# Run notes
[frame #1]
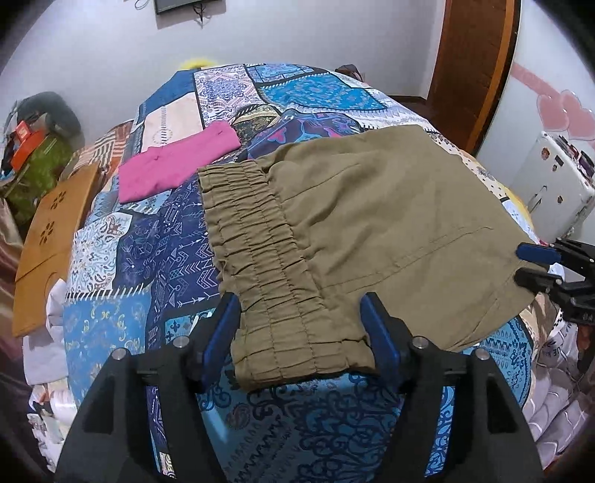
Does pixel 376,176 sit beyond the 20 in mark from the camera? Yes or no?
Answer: no
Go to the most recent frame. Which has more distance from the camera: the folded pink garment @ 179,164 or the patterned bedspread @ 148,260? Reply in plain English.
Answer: The folded pink garment sits farther back.
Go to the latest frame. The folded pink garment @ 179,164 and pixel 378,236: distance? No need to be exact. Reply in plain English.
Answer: Around 15 in, point to point.
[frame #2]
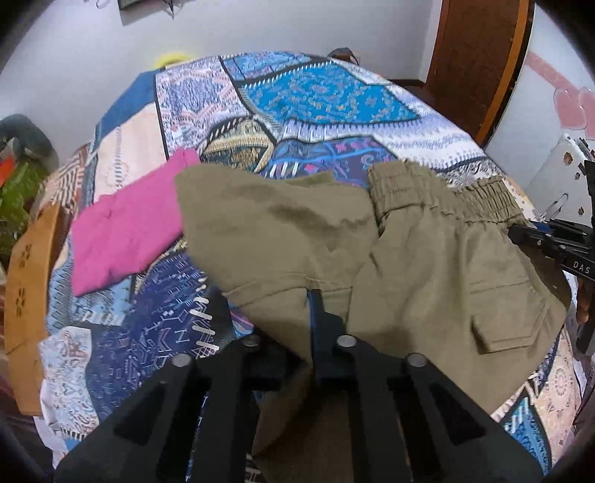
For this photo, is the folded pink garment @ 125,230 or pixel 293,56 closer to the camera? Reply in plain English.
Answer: The folded pink garment @ 125,230 is closer.
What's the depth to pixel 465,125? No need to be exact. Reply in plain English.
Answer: 53 in, roughly.
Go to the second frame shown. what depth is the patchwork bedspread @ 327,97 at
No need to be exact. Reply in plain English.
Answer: It's roughly 13 in from the lens.
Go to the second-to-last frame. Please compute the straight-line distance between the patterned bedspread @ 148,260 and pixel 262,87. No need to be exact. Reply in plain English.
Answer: Best guess: 22 in.
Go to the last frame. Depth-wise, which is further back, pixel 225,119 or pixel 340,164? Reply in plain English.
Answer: The farther one is pixel 225,119.
